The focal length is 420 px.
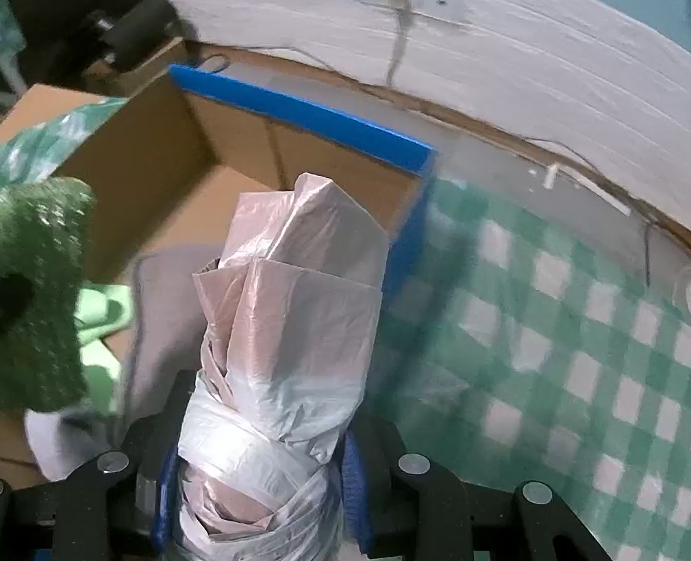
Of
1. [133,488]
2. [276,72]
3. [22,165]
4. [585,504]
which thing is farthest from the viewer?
[276,72]

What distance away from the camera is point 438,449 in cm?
26.1

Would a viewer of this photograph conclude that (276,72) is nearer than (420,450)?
No

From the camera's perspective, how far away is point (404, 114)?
3.007 ft

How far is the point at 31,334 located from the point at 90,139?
17.7 cm

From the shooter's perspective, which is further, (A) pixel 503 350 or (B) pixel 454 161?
(B) pixel 454 161

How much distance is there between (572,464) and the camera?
0.270 m

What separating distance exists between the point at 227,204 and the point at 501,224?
0.231 m

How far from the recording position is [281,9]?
2.705 feet

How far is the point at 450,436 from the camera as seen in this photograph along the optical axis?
0.872 feet

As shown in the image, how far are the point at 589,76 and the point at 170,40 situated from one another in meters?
0.983

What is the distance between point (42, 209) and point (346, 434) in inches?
5.60

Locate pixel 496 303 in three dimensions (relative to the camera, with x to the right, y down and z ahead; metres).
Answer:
(0.112, 0.017, 0.299)

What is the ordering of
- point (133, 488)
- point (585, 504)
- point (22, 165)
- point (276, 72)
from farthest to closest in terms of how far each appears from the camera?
1. point (276, 72)
2. point (22, 165)
3. point (585, 504)
4. point (133, 488)

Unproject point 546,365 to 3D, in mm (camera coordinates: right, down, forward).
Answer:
(158, 64, 297)

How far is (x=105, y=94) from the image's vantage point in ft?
2.856

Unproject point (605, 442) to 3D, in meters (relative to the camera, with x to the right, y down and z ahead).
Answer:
(0.218, 0.127, 0.278)

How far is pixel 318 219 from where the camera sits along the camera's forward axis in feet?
0.309

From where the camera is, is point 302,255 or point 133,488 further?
point 302,255

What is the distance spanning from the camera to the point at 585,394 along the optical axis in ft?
0.959

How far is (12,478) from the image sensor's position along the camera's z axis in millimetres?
172

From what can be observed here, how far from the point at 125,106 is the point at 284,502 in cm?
29.5

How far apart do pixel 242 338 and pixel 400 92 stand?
0.950m
